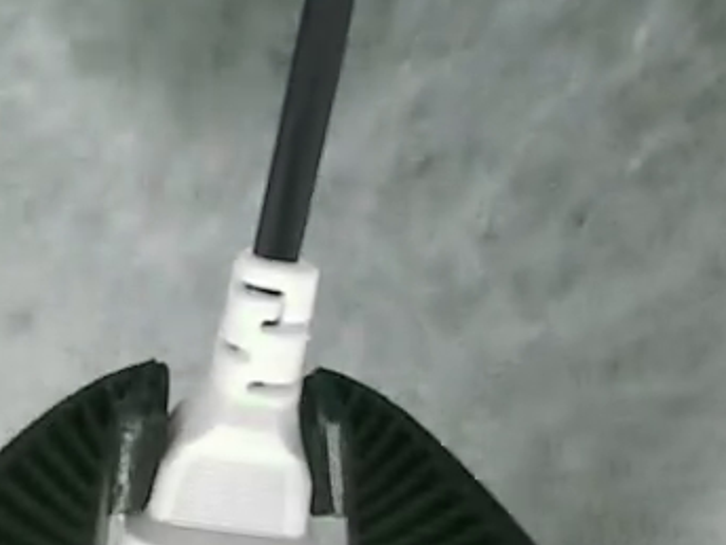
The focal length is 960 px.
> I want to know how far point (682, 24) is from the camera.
14.2 cm
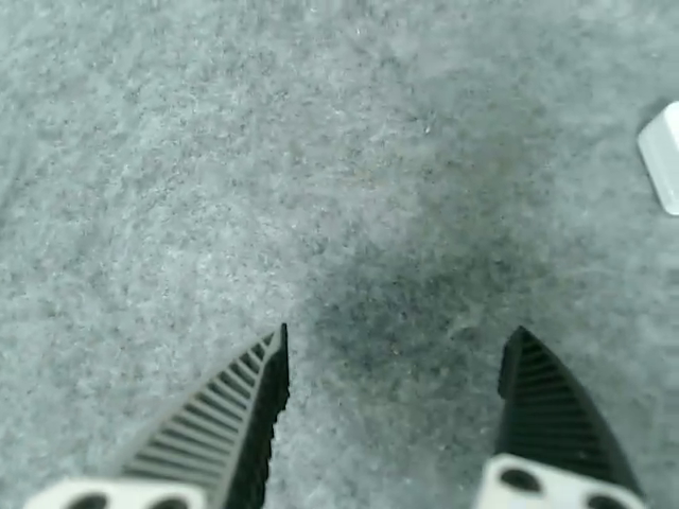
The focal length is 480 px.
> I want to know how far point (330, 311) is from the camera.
13.5 cm
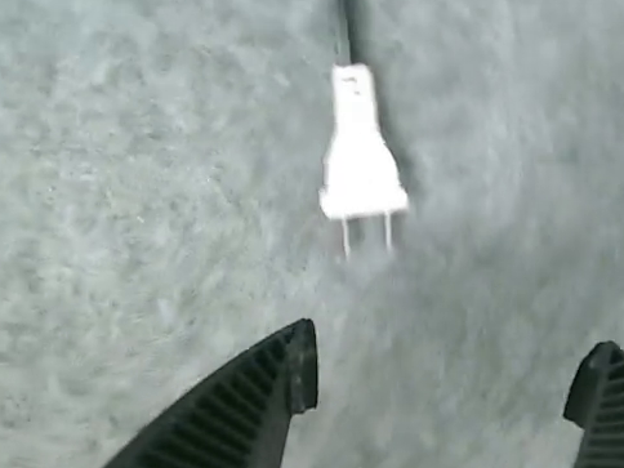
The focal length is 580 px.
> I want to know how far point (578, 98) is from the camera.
17.8 cm
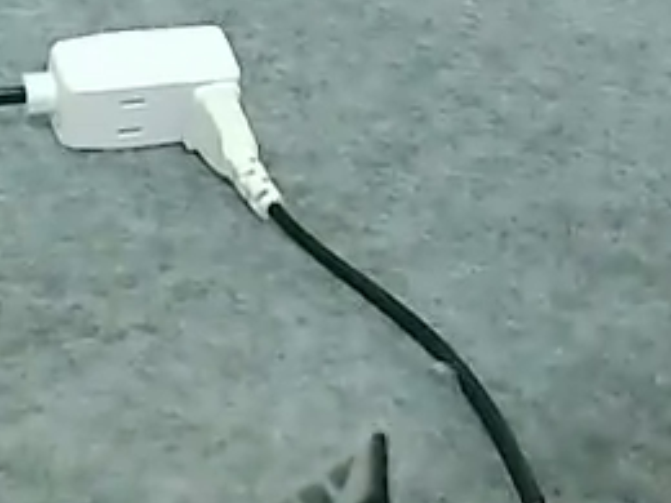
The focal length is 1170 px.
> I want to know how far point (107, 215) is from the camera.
28.2 cm
